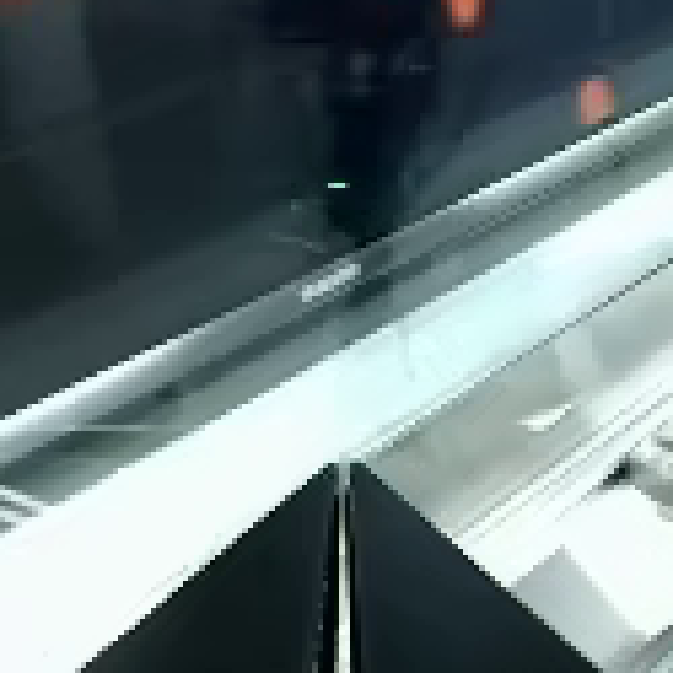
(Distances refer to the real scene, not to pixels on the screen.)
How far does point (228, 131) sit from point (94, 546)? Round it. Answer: It's about 13 centimeters.
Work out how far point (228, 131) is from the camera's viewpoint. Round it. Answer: That's 41 centimeters.
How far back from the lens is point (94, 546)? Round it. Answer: Close to 39 centimeters.
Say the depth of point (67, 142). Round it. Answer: 37 centimeters, roughly.
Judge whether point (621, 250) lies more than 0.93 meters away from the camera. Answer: no
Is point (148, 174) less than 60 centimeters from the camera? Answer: yes
